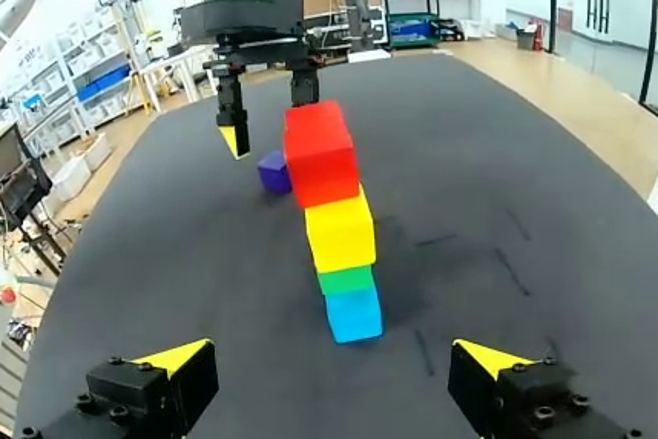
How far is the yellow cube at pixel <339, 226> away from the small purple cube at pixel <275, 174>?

18.1 cm

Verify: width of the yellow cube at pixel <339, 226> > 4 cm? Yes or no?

no

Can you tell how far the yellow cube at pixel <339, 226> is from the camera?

14.7 cm

